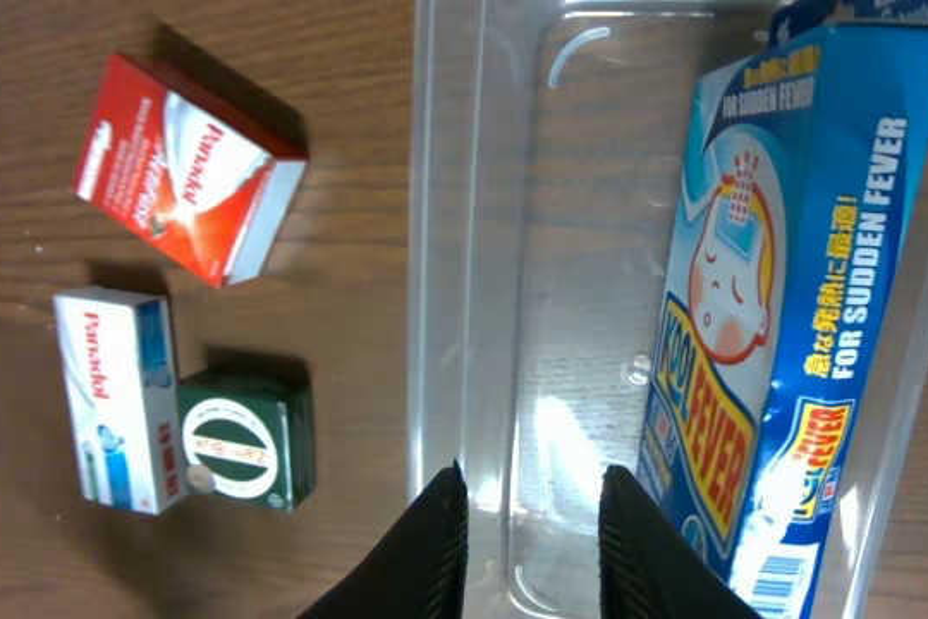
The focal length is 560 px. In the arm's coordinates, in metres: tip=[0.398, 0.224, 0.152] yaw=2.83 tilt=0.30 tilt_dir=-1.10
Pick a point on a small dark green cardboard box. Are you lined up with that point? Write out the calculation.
Small dark green cardboard box: pixel (246, 413)
Where the gripper would land: (612, 309)
Offset right in the image ≈ -0.175 m
Offset up in the image ≈ -0.056 m
Image right, in the arm's axes = (cos(yaw), sin(yaw)) = (cos(2.83), sin(2.83)) = (-0.952, 0.307)
Image up, in the arm's axes = (-sin(yaw), cos(yaw)) = (-0.307, -0.952)
Move = offset right × image right + offset up × image up = -0.175 × (-0.952, 0.307) + (-0.056) × (-0.307, -0.952) = (0.184, 0.000) m
New position = tip + move = (0.398, 0.224) + (0.184, 0.000) = (0.582, 0.224) m
Length of the move = √(0.184² + 0.000²) = 0.184 m
Lined up (within 0.02 m)? 0.184 ≥ 0.02, so no
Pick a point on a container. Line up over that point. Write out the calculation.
Container: pixel (550, 91)
Where the gripper would land: (612, 309)
Offset right in the image ≈ -0.028 m
Offset up in the image ≈ 0.092 m
Image right, in the arm's axes = (cos(yaw), sin(yaw)) = (cos(2.83), sin(2.83)) = (-0.952, 0.307)
Image up, in the arm's axes = (-sin(yaw), cos(yaw)) = (-0.307, -0.952)
Move = offset right × image right + offset up × image up = -0.028 × (-0.952, 0.307) + 0.092 × (-0.307, -0.952) = (-0.002, -0.096) m
New position = tip + move = (0.398, 0.224) + (-0.002, -0.096) = (0.396, 0.128) m
Length of the move = √((-0.002)² + (-0.096)²) = 0.096 m
Already lined up (within 0.02 m)? 0.096 ≥ 0.02, so no
